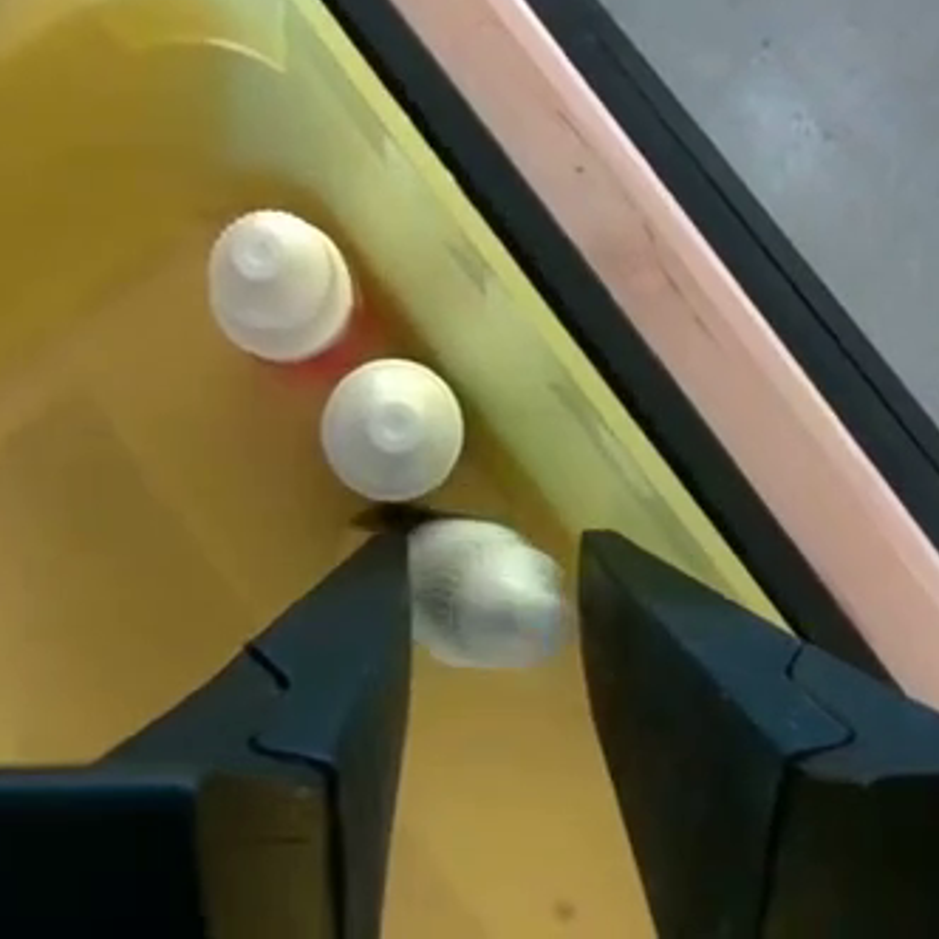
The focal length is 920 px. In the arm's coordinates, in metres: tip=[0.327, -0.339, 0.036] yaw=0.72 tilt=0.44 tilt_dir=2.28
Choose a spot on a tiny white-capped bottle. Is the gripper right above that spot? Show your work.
Tiny white-capped bottle: at (394, 431)
Where the gripper would land: (512, 579)
Offset right in the picture ≈ -0.014 m
Offset up in the picture ≈ 0.018 m
Picture right, in the arm's axes = (cos(yaw), sin(yaw)) = (cos(0.72), sin(0.72)) = (0.752, 0.659)
Picture up, in the arm's axes = (-sin(yaw), cos(yaw)) = (-0.659, 0.752)
Move = offset right × picture right + offset up × picture up = -0.014 × (0.752, 0.659) + 0.018 × (-0.659, 0.752) = (-0.022, 0.004) m
Goal = tip + move = (0.327, -0.339) + (-0.022, 0.004) = (0.305, -0.335) m
Distance to move = √((-0.022)² + 0.004²) = 0.022 m
Lined up (within 0.02 m)? 0.022 ≥ 0.02, so no
